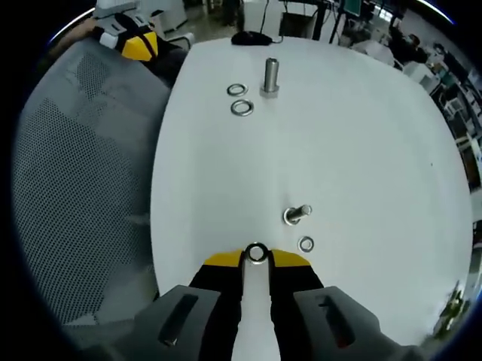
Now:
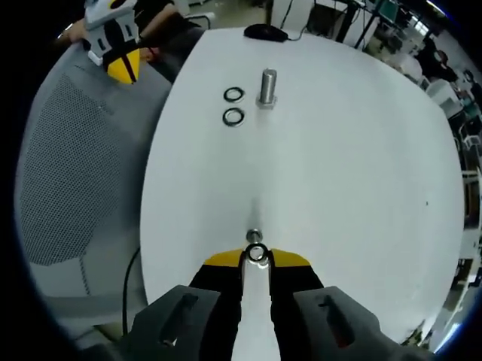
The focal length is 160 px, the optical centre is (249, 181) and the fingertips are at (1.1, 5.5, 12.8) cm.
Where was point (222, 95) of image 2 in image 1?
[226, 91]
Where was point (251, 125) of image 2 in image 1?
[259, 113]
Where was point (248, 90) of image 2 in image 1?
[249, 84]
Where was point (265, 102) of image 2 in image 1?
[269, 91]
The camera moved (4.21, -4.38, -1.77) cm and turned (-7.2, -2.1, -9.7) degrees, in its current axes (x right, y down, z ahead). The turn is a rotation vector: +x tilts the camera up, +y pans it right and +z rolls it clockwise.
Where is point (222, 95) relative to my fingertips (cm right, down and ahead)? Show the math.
Match in image 1: (226, 91)
Lens distortion: too large to triangulate
Depth: about 24.5 cm
Right of the camera: about -4.7 cm
Down from the camera: about -14.7 cm
From the fingertips = (right, down, depth) - fingertips = (-4.7, -14.7, 24.5) - (1.1, 5.5, 12.8) = (-5.8, -20.2, 11.7) cm
If I closed now, would that point be between the fingertips? no
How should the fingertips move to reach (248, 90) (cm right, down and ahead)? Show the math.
Match in image 1: (249, 84)
Lens distortion: too large to triangulate
Depth: about 24.6 cm
Right of the camera: about -0.2 cm
Down from the camera: about -15.7 cm
From the fingertips = (right, down, depth) - fingertips = (-0.2, -15.7, 24.6) - (1.1, 5.5, 12.8) = (-1.3, -21.2, 11.8) cm
If I closed now, would that point be between the fingertips? no
